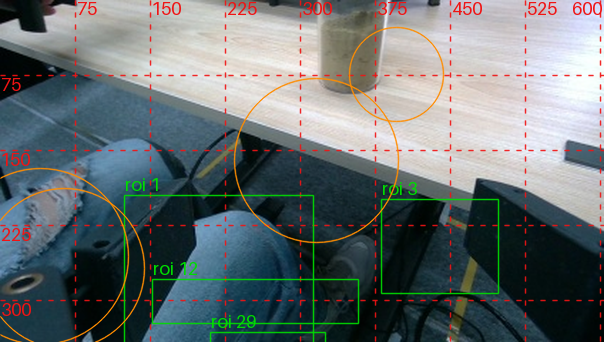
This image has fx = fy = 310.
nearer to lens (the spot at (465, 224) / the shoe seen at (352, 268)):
The shoe seen at (352, 268)
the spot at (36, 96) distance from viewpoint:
1271 millimeters
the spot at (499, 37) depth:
306 millimeters
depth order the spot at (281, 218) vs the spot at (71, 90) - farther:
The spot at (71, 90)
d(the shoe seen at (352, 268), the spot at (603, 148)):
444 millimeters
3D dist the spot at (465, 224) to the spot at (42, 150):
1300 millimeters
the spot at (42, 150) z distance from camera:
1022 millimeters
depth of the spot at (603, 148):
188 millimeters
